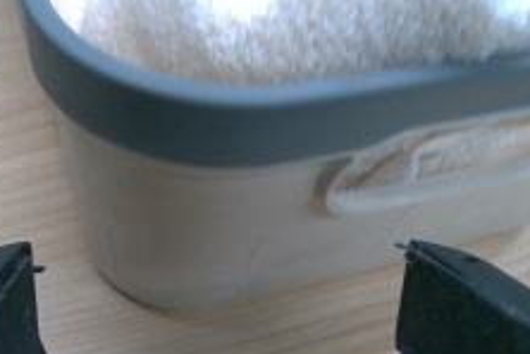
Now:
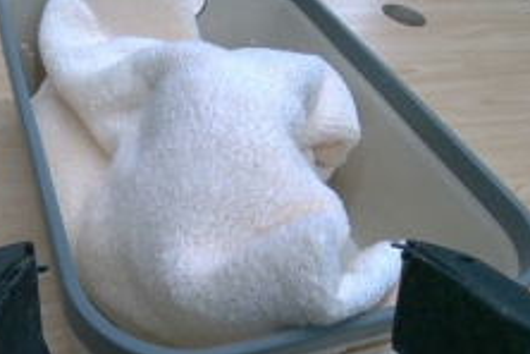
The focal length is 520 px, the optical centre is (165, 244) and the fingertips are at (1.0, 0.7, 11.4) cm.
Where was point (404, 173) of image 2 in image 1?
out of view
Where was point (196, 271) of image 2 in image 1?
[247, 4]
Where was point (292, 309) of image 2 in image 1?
[422, 22]
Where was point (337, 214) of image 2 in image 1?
out of view
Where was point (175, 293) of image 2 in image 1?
[213, 44]
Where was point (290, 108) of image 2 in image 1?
out of view
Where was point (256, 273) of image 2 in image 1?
out of view
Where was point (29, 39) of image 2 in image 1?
out of view
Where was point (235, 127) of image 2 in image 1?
out of view
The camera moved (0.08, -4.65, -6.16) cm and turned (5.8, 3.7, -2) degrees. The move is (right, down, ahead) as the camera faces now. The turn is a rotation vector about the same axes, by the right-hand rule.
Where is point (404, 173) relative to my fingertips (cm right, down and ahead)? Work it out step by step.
Match in image 1: out of view, so can't triangulate
Estimated depth ≈ 26.9 cm
Right of the camera = (x - centre x) · depth / focal length = (404 - 165) · 26.9 / 520 = 12.4 cm
Down from the camera = (y - centre y) · depth / focal length = (173 - 244) · 26.9 / 520 = -3.7 cm
Offset = (right, down, depth) - fingertips = (12.4, -3.7, 26.9) - (1.0, 0.7, 11.4) = (11.4, -4.4, 15.5) cm
Would closing now pinch that exact spot? no
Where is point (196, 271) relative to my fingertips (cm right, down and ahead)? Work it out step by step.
Match in image 1: (247, 4)
Lens distortion: small
Without the rotation = (247, 4) rotated by (-5.8, -3.7, 2) degrees = (217, 69)
Disparity in y = 69 - 271 = -202 px
Pixels from centre = 69 - 244 = -175 px
Depth = (focal length · move down - pixels from centre · move ahead) / disparity = (520 · (-4.65) - (-175) · (-6.16)) / (-202) = (-2418 - 1078) / (-202) = -3496 / (-202) = 17.3 cm
Right of the camera = (x - centre x) · depth / focal length = (196 - 165) · 17.3 / 520 = 1.0 cm
Down from the camera = (y - centre y) · depth / focal length = (271 - 244) · 17.3 / 520 = 0.9 cm
Offset = (right, down, depth) - fingertips = (1.0, 0.9, 17.3) - (1.0, 0.7, 11.4) = (0.0, 0.2, 5.9) cm
Would closing now pinch that exact spot? no
